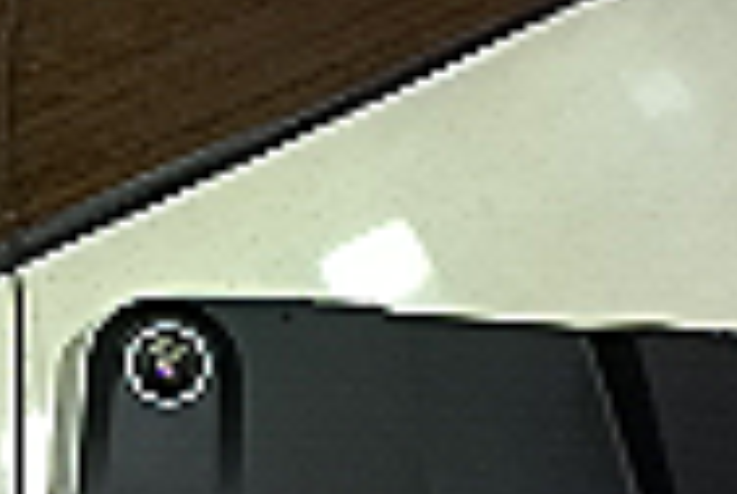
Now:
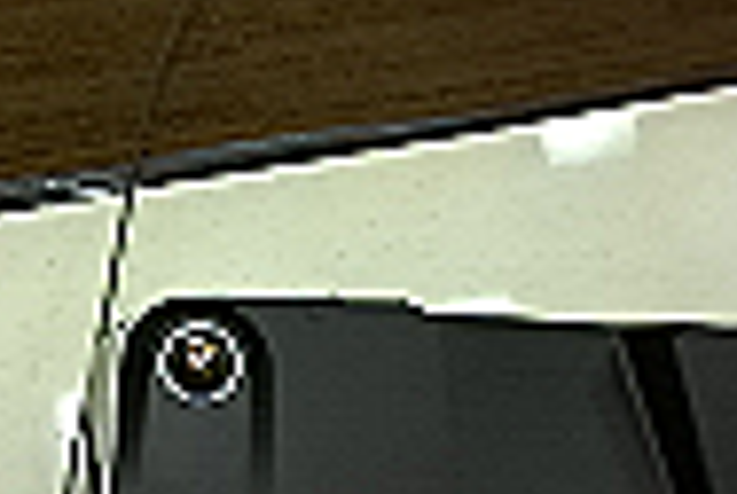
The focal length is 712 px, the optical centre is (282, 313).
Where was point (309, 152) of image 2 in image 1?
[173, 185]
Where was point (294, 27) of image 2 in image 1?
[121, 55]
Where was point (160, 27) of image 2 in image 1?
out of view
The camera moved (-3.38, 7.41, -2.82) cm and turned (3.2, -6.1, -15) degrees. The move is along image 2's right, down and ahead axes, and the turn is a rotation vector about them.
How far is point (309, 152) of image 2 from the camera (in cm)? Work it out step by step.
Same point in image 1: (173, 185)
Lens distortion: small
Without the rotation = (173, 185) rotated by (-3.2, 6.1, 15) degrees = (280, 213)
Parallax in y = 213 - 152 = 61 px
Pixels from centre = 213 - 313 = -100 px
Depth = (focal length * move down - pixels from centre * move ahead) / parallax = (712 * 7.41 - (-100) * (-2.82)) / 61 = (5275.92 - 282) / 61 = 4993.92 / 61 = 81.9 cm
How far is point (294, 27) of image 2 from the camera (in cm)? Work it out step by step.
Same point in image 1: (121, 55)
Lens distortion: small
Without the rotation = (121, 55) rotated by (-3.2, 6.1, 15) degrees = (265, 80)
Parallax in y = 80 - 27 = 53 px
Pixels from centre = 80 - 313 = -233 px
Depth = (focal length * move down - pixels from centre * move ahead) / parallax = (712 * 7.41 - (-233) * (-2.82)) / 53 = (5275.92 - 657.06) / 53 = 4618.86 / 53 = 87.1 cm
